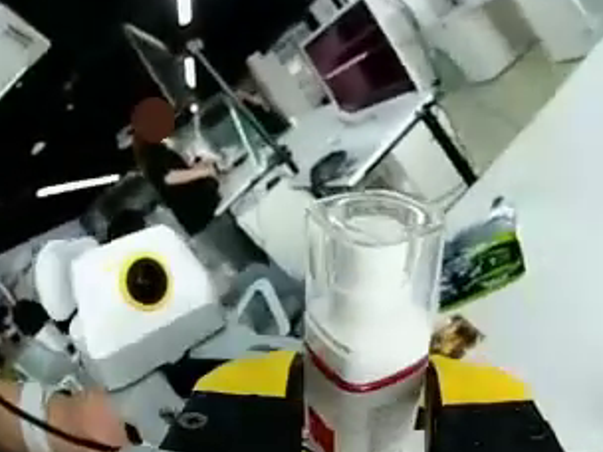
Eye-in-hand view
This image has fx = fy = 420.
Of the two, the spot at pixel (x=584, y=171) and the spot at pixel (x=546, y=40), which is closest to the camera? the spot at pixel (x=584, y=171)
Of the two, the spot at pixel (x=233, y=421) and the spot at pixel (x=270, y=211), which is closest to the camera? the spot at pixel (x=233, y=421)
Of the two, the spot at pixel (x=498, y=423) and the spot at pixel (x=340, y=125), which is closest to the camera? the spot at pixel (x=498, y=423)
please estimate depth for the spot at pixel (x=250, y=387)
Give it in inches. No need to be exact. 4 in
